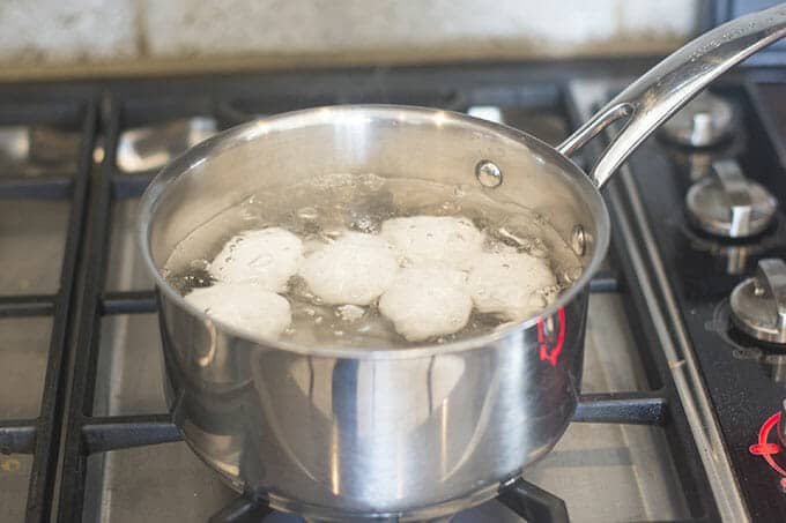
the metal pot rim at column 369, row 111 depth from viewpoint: 757 mm
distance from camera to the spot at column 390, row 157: 772 mm
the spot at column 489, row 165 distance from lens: 752 mm
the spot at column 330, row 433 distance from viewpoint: 632 mm
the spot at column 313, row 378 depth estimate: 618 mm
